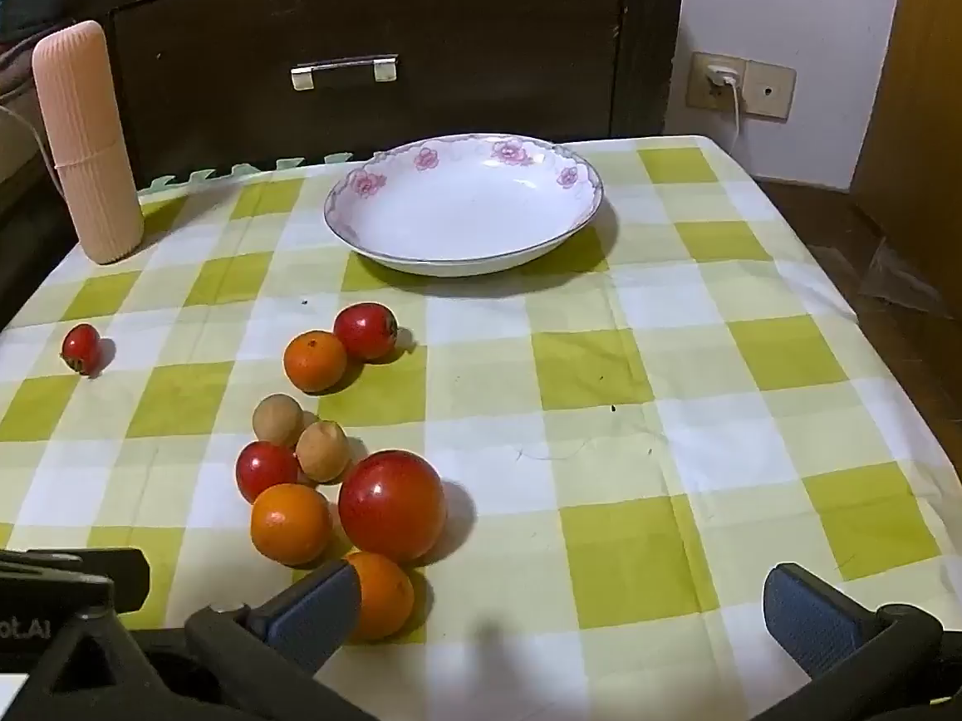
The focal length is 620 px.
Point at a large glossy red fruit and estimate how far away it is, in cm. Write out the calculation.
Position in the image: (391, 506)
Edge pixels: (342, 485), (445, 523)
Size in pixels = √((445 - 342)² + (523 - 485)²) = 110 px
Real size ≈ 4.1 cm
Depth = focal length × real size / size in pixels = 620 × 4.1 / 110 = 23.1 cm
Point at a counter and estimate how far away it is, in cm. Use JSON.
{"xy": [723, 429], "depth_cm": 29.0}
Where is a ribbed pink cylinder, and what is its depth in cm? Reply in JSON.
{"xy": [88, 147], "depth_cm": 30.5}
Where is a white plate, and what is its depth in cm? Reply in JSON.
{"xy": [466, 213], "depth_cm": 40.8}
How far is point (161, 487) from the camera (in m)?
0.249
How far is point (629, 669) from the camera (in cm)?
21.0
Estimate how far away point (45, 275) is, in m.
0.371
